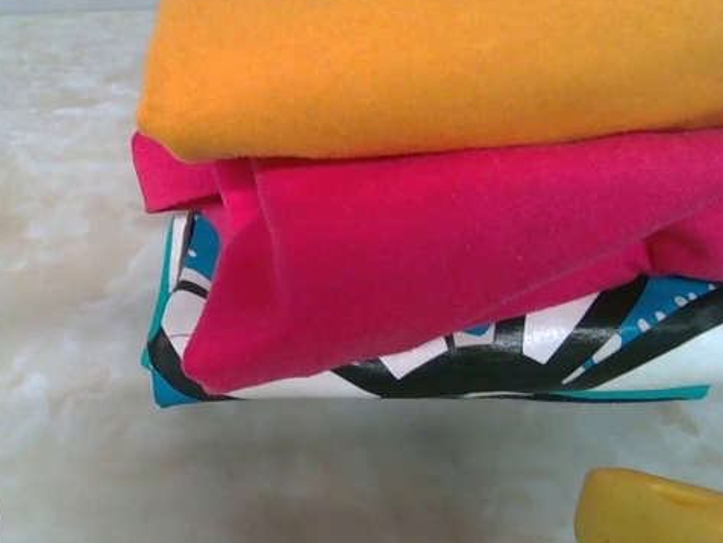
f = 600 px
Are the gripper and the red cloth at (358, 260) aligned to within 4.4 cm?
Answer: yes
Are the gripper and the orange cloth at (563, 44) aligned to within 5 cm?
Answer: no
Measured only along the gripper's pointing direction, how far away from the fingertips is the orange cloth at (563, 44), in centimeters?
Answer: Roughly 5.3 cm.
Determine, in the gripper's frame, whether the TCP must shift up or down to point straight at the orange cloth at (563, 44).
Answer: Shift up.
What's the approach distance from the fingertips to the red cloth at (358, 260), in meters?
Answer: 0.037 m ahead.
